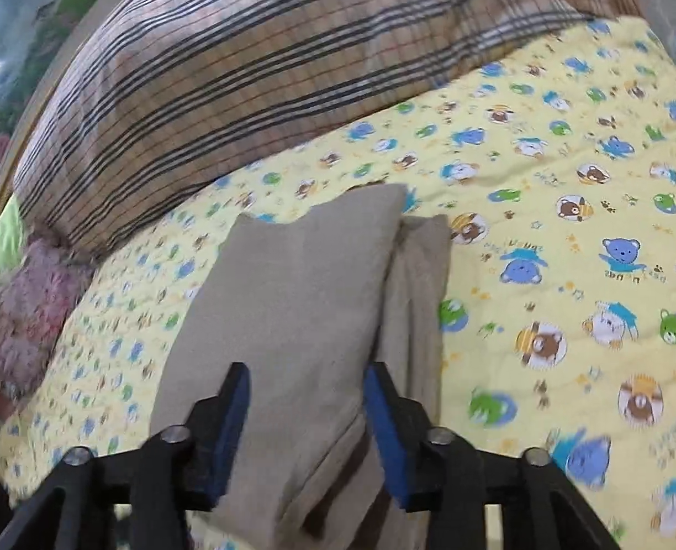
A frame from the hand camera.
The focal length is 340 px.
I'm trying to tell which is farther from the camera, the spot at [282, 360] or the spot at [50, 452]. Answer in a sentence.

Out of the spot at [282, 360] and the spot at [50, 452], the one further from the camera is the spot at [50, 452].

Assess if the yellow cartoon quilt @ [586, 195] is at a larger distance from the camera than the spot at [392, 45]. True or false?

False.

Tell me how far it is between the yellow cartoon quilt @ [586, 195] and the spot at [219, 33]. I need it in inches. No need to be exact. Answer in a sentence.

The Euclidean distance from the yellow cartoon quilt @ [586, 195] to the spot at [219, 33] measures 18 inches.

Camera-to-spot at [219, 33] range? I need it in inches. No need to be exact. Answer in a sentence.

The spot at [219, 33] has a depth from the camera of 14 inches.

